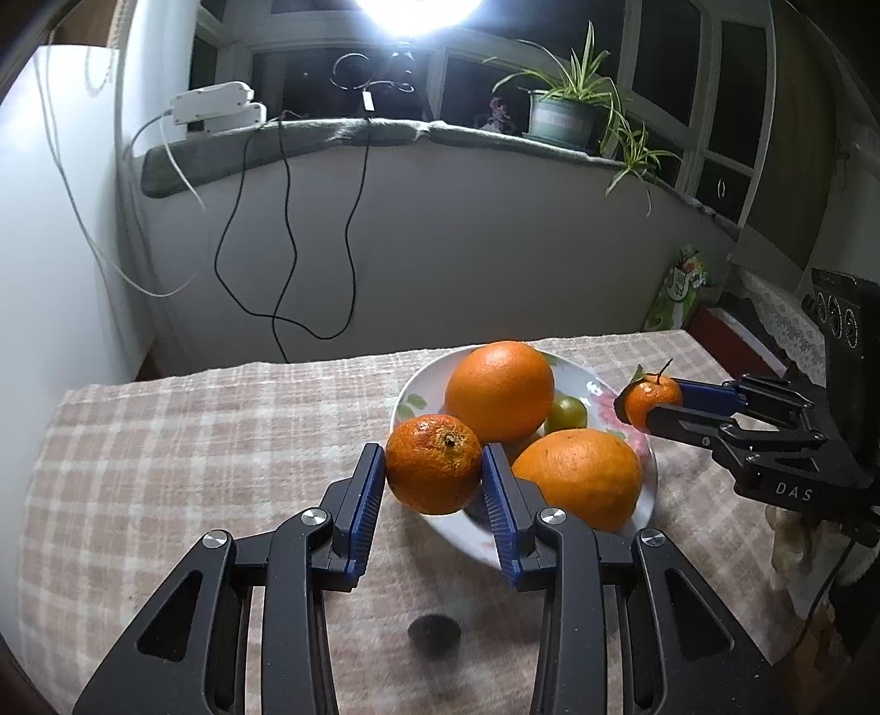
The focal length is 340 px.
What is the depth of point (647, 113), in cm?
107.0
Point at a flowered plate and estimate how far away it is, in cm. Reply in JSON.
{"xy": [410, 397], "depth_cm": 21.5}
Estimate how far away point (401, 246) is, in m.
0.516
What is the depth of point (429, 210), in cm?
49.0
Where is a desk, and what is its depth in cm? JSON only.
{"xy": [165, 440], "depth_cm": 18.7}
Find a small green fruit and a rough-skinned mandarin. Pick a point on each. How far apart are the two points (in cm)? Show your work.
Small green fruit: at (567, 411), depth ≈ 21.7 cm
Rough-skinned mandarin: at (433, 463), depth ≈ 11.1 cm
Gap across the image ≈ 9.1 cm
Depth gap = 21.7 - 11.1 = 10.6 cm
Straight-line distance = √(gap across the image² + depth gap²) = √(9.1² + 10.6²) = 14.0 cm
